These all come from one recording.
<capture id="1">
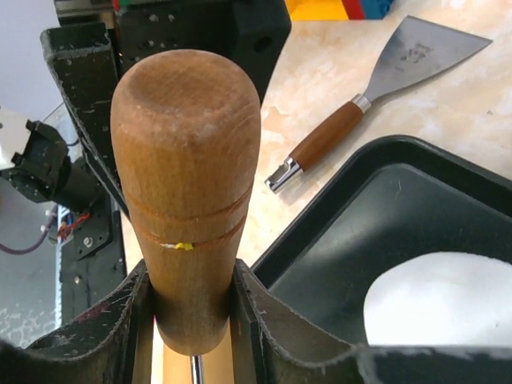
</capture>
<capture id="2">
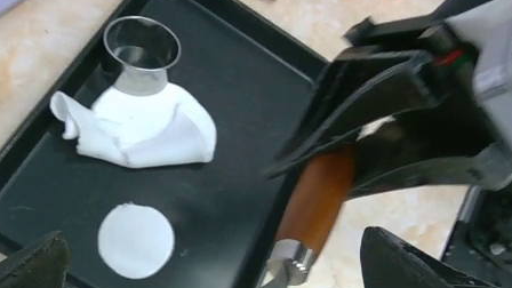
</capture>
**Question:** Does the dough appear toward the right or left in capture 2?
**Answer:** left

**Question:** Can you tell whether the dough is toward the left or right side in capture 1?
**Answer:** right

